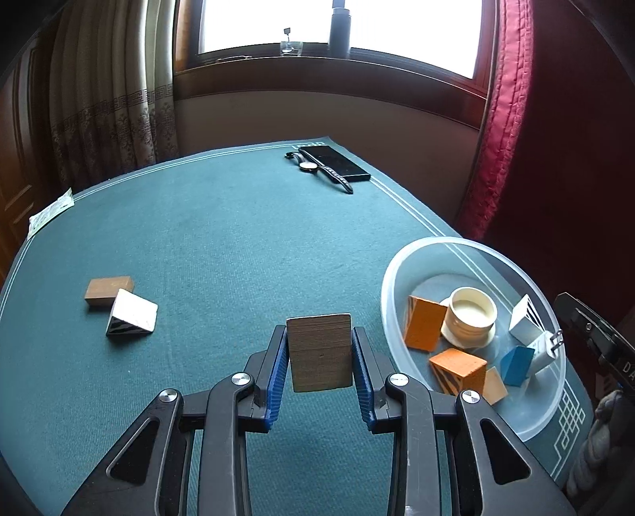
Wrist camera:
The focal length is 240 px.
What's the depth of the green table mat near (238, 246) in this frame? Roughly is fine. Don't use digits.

Twenty-six centimetres

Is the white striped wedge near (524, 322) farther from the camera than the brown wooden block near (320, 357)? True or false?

True

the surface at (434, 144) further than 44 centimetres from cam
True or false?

True

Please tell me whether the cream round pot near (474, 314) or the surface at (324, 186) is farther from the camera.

The surface at (324, 186)

